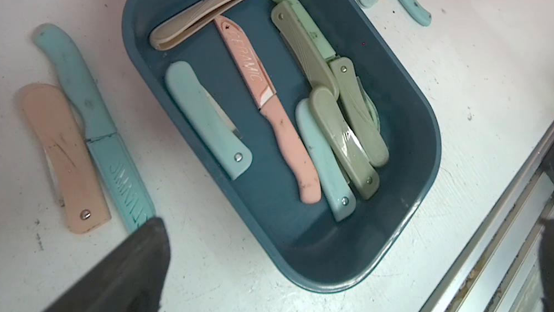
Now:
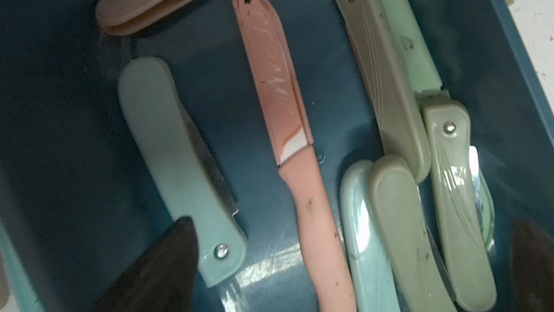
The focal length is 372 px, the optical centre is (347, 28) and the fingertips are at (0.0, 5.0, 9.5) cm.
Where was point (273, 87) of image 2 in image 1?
[248, 68]
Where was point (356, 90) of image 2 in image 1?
[292, 65]
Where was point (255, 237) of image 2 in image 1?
[253, 151]
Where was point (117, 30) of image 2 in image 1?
[163, 47]
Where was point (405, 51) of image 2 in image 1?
[313, 39]
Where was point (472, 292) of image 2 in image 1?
[376, 155]
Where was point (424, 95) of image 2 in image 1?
[328, 59]
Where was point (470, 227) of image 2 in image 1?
[367, 119]
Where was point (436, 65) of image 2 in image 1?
[330, 44]
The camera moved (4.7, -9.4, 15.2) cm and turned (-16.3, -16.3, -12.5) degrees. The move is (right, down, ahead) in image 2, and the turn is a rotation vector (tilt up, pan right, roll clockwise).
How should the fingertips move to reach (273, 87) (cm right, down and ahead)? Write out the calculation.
Match in image 1: (248, 68)
Lens distortion: small
With the camera's turn undone = (248, 68) rotated by (16.3, 16.3, 12.5) degrees = (361, -49)
Disparity in y = -49 − 87 = -136 px
Pixels from centre = -49 − 28 = -77 px
Depth = (focal length × move down − pixels from centre × move ahead) ÷ disparity = (372 × (-9.4) − (-77) × 15.2) ÷ (-136) = (-3496.8 − (-1170.4)) ÷ (-136) = -2326.4 ÷ (-136) = 17.1 cm
Right of the camera ≈ -3.4 cm
Down from the camera ≈ 2.5 cm
Offset = (right, down, depth) − fingertips = (-3.4, 2.5, 17.1) − (0.0, 5.0, 9.5) = (-3.4, -2.5, 7.6) cm
Is that point where the fingertips would close? no
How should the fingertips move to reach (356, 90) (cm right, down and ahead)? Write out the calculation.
Match in image 1: (292, 65)
Lens distortion: small
With the camera's turn undone = (292, 65) rotated by (16.3, 16.3, 12.5) degrees = (403, -43)
Disparity in y = -43 − 90 = -133 px
Pixels from centre = -43 − 28 = -71 px
Depth = (focal length × move down − pixels from centre × move ahead) ÷ disparity = (372 × (-9.4) − (-71) × 15.2) ÷ (-133) = (-3496.8 − (-1079.2)) ÷ (-133) = -2417.6 ÷ (-133) = 18.2 cm
Right of the camera ≈ 0.4 cm
Down from the camera ≈ 2.8 cm
Offset = (right, down, depth) − fingertips = (0.4, 2.8, 18.2) − (0.0, 5.0, 9.5) = (0.4, -2.2, 8.7) cm
Is that point where the fingertips would close? no
